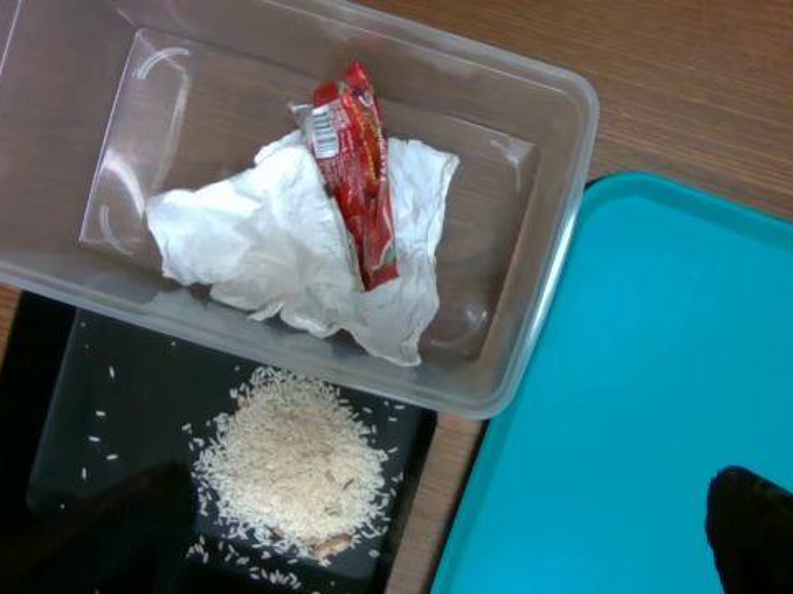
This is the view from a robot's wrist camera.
Is the white napkin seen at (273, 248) positioned to the left or right of the gripper in this frame? Answer in a sentence.
I'm going with left.
Gripper aimed at the red-and-white wrapper, within 4 cm? Reply YES or NO.
NO
Please estimate how far the white napkin lies ahead of the gripper tips along its pointing axis. Tell me briefly.
25.8 cm in the pointing direction.
How far in front of the end effector tip, along its axis, is the red-and-white wrapper? Tell me briefly.
Something like 27.7 cm.
